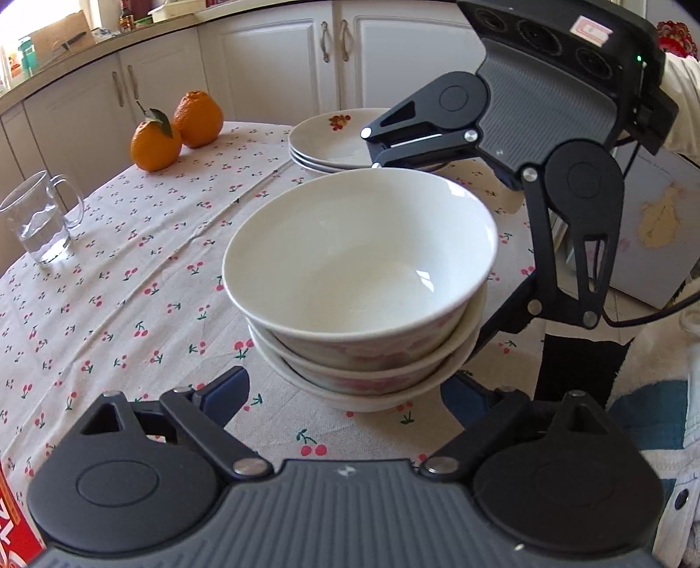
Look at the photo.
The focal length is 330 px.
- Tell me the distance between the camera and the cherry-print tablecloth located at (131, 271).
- about 0.254 m
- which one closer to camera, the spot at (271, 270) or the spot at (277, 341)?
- the spot at (277, 341)
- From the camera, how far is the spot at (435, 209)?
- about 0.147 m
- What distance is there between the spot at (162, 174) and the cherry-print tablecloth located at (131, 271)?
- about 0.210 m
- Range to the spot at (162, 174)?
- about 0.388 m
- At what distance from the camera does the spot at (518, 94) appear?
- about 0.129 m
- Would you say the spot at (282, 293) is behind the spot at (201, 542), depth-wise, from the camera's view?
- yes
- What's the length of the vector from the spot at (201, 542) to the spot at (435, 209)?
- about 0.150 m
